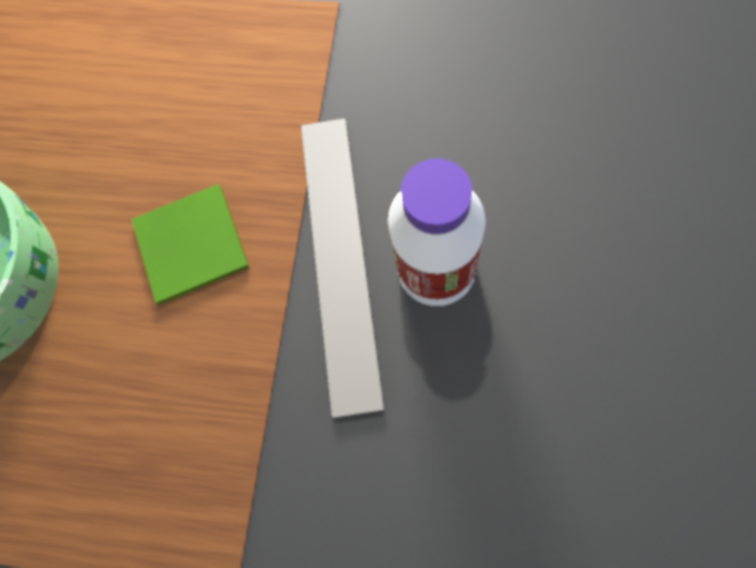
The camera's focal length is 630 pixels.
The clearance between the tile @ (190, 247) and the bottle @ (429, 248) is 3.5 inches.
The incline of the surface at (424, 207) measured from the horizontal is 0 degrees.
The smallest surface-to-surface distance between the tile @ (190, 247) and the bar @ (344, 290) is 1.6 inches.
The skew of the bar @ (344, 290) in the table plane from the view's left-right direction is 82 degrees.
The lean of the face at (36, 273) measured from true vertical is 7 degrees.
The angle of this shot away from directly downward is 16 degrees.
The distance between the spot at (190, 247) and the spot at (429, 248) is 6.6 inches.
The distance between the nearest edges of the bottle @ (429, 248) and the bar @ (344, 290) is 0.7 inches.
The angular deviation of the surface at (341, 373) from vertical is 90 degrees.
